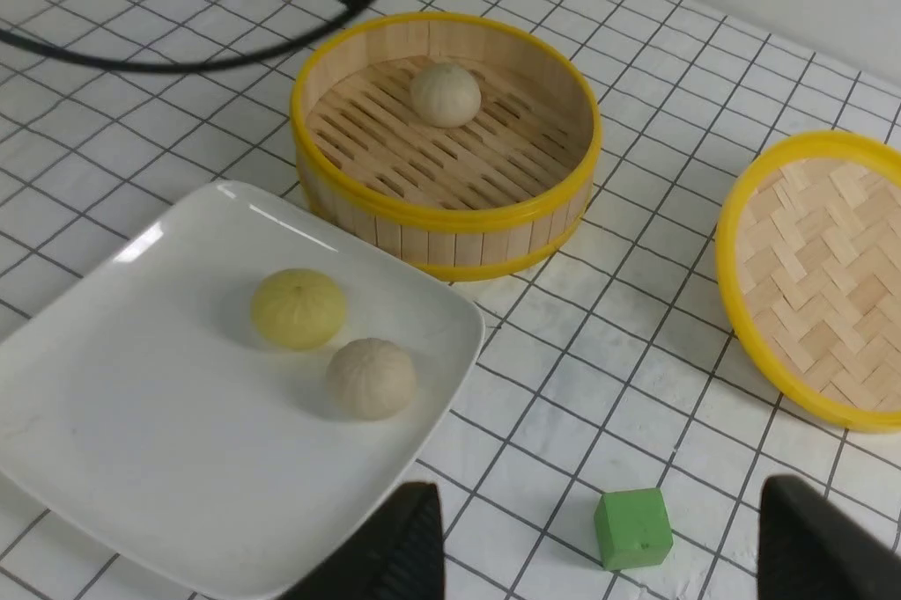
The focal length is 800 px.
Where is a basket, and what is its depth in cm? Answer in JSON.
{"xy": [461, 196], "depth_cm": 58.6}
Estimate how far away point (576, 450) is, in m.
0.506
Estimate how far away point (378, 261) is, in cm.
54.9
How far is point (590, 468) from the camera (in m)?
0.501
